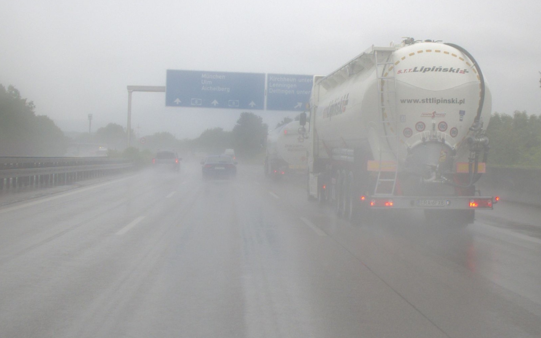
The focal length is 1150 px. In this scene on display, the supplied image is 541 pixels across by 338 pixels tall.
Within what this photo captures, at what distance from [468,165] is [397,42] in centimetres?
262

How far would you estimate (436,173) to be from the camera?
21.3m

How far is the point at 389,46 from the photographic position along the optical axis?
2121 cm

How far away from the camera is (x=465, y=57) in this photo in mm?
21116

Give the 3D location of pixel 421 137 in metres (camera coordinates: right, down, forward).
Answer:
(2.74, -0.57, 21.07)

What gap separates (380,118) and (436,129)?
1.06m

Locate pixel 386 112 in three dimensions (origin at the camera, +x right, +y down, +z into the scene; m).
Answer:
(2.14, -1.04, 21.41)

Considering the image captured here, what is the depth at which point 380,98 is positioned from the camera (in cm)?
2135

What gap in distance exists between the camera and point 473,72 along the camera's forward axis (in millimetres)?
21099

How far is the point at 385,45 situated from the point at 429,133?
1795 millimetres

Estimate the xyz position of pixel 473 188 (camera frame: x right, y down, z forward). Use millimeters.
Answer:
(3752, 361, 21397)

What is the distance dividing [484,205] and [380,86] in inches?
114

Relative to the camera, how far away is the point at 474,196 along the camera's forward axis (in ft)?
70.2

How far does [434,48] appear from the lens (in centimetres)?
2112

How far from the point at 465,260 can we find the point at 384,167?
2.25 meters

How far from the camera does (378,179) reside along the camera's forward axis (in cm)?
2140

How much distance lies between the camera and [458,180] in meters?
21.4

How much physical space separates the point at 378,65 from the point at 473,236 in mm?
3590
